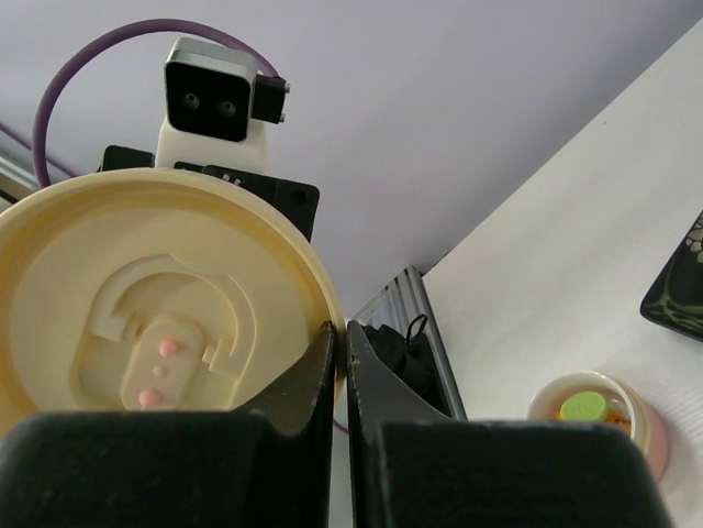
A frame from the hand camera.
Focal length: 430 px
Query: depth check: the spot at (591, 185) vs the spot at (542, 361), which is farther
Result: The spot at (591, 185).
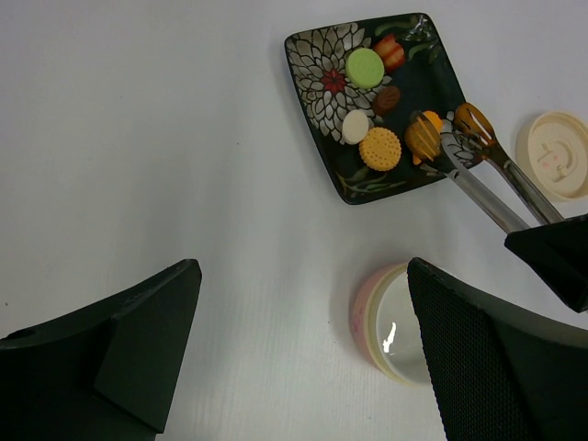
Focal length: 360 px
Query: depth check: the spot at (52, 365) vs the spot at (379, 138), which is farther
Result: The spot at (379, 138).
